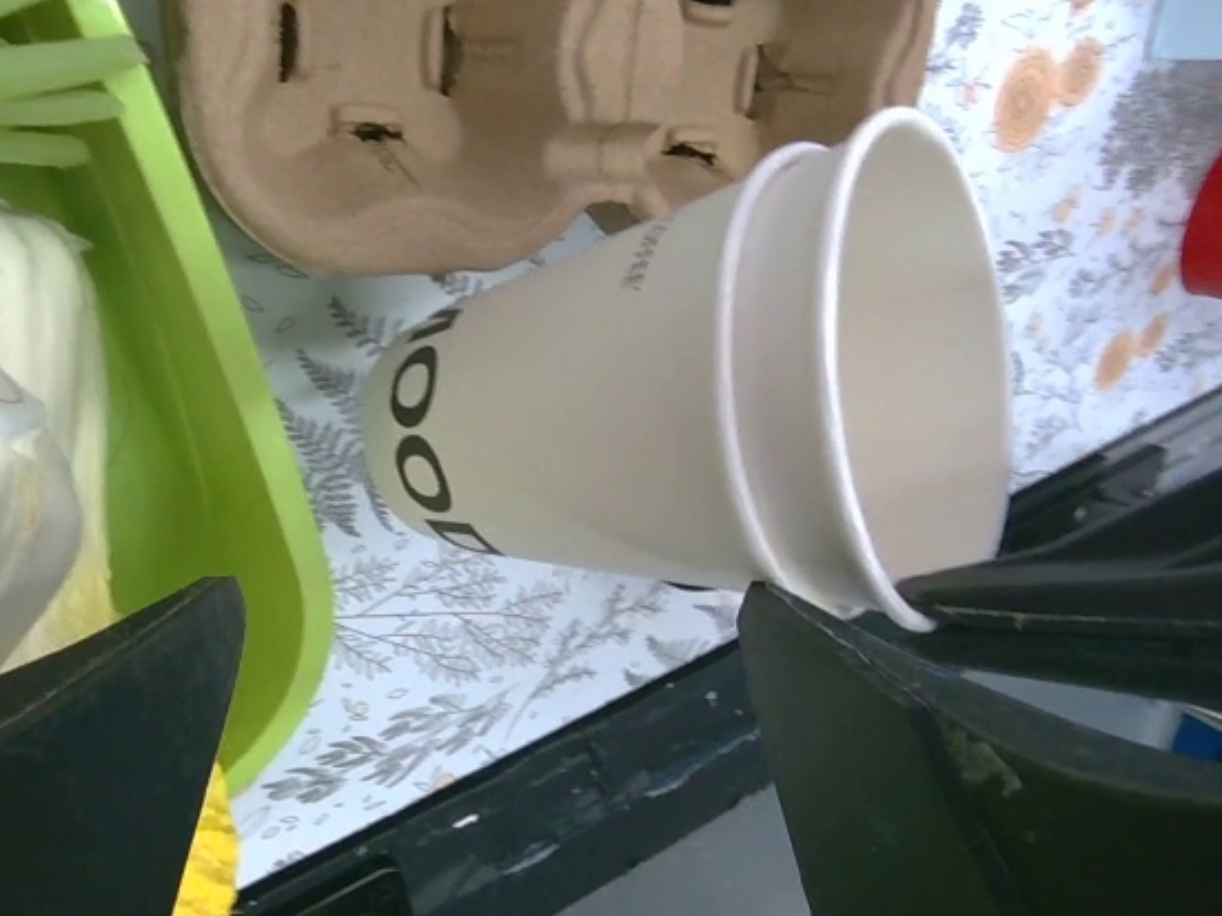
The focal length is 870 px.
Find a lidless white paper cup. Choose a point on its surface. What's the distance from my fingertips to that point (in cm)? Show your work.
Where the fingertips would meet: pixel (491, 601), depth ≈ 14.9 cm
Lidless white paper cup: pixel (750, 389), depth ≈ 13.1 cm
Forward = object depth - fingertip depth = 13.1 - 14.9 = -1.8 cm
Right of the fingertips ≈ 3.9 cm
Down from the fingertips ≈ -3.4 cm
Distance = sqrt(forward^2 + right^2 + down^2) = sqrt((-1.8)^2 + 3.9^2 + (-3.4)^2) = 5.5 cm
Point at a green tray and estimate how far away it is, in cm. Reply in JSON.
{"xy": [209, 500], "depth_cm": 26.5}
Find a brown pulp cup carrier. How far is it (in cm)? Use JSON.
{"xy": [395, 112], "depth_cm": 23.5}
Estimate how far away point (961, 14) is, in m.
0.36
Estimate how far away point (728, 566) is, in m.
0.15
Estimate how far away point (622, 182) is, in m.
0.23
